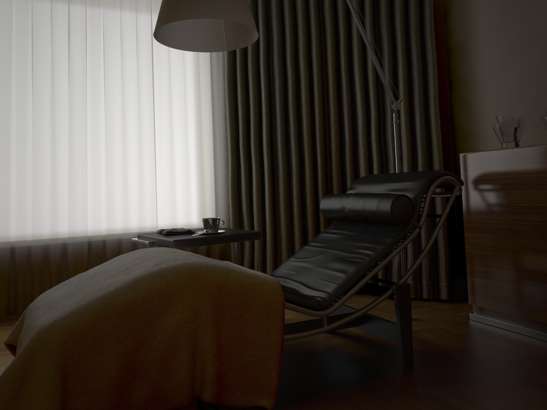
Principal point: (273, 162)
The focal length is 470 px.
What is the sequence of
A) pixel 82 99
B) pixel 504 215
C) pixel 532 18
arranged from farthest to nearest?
pixel 82 99, pixel 532 18, pixel 504 215

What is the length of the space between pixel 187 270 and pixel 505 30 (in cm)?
239

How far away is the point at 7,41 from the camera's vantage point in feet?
9.72

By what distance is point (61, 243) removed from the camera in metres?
3.05

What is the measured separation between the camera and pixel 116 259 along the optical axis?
1893mm

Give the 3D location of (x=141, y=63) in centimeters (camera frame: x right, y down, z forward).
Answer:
(-93, -70, 334)

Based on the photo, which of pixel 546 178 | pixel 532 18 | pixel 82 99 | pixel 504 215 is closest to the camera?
pixel 546 178

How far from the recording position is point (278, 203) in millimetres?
3374

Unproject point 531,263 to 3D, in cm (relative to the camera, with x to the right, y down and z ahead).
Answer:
(121, 47, 220)

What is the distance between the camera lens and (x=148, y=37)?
337cm

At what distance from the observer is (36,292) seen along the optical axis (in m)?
2.94

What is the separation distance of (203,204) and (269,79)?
1.03 metres

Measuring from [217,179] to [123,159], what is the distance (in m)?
0.69

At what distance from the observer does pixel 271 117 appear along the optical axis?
340cm

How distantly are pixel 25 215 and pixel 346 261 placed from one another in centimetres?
211

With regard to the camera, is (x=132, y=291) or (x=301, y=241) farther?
(x=301, y=241)

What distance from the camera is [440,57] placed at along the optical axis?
324cm

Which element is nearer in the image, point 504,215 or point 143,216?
point 504,215

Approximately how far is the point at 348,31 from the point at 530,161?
1.56 metres

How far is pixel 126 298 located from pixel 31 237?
6.17 feet

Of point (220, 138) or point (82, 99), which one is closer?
point (82, 99)

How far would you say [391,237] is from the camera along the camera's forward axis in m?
1.95

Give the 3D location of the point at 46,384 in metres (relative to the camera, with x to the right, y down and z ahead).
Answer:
(-0.62, 0.61, 1.30)
